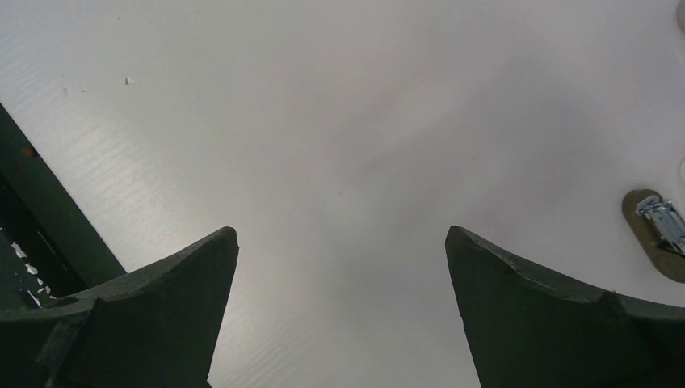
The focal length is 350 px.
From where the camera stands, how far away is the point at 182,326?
0.10 m

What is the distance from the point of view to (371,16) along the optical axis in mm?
236

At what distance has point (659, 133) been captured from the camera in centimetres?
25.3

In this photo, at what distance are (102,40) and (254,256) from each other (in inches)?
6.63

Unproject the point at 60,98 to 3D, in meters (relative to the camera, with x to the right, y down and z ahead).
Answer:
(-0.179, -0.060, 0.215)

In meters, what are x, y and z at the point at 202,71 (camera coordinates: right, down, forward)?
(-0.093, -0.080, 0.224)

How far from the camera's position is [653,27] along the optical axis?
25.6cm

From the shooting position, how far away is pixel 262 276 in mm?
222

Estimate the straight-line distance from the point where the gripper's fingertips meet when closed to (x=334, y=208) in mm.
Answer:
79

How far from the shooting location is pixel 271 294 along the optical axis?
22.2 cm

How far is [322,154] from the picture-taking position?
22.9 centimetres

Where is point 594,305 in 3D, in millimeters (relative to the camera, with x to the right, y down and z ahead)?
(49, 22, 68)

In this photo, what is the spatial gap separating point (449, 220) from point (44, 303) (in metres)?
0.26

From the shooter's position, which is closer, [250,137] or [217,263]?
[217,263]

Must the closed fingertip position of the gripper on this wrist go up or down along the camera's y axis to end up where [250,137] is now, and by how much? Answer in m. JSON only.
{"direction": "up", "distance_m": 0.054}

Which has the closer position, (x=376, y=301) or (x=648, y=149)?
(x=376, y=301)

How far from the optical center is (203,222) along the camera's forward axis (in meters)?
0.22

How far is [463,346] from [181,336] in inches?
7.69

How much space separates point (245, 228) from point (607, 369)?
196 millimetres

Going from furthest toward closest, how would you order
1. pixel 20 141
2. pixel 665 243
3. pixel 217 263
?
pixel 665 243 > pixel 20 141 > pixel 217 263

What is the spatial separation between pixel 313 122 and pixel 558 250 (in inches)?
7.54

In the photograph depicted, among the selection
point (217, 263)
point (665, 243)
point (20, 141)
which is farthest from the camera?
point (665, 243)

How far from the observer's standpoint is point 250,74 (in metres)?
0.23

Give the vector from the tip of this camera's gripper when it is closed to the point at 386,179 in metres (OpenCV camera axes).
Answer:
(0.029, -0.027, 0.083)

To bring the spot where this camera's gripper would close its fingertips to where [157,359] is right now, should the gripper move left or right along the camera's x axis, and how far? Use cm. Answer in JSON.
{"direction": "left", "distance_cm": 4.4}
